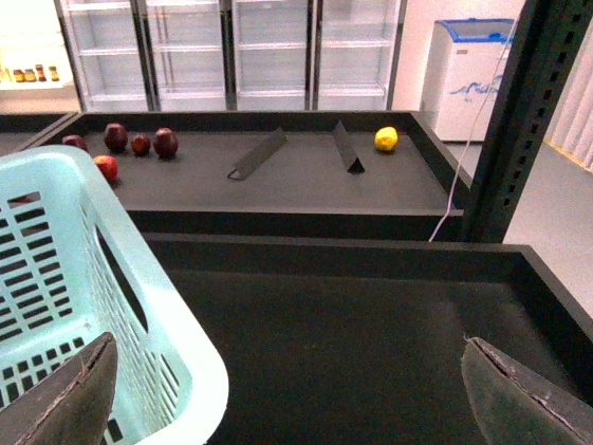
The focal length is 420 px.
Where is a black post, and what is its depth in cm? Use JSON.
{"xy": [514, 115], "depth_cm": 65.6}
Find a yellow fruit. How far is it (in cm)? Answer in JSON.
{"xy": [384, 138], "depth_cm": 125.1}
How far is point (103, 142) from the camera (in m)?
1.407
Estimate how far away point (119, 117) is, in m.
1.471
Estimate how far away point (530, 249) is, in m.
0.715
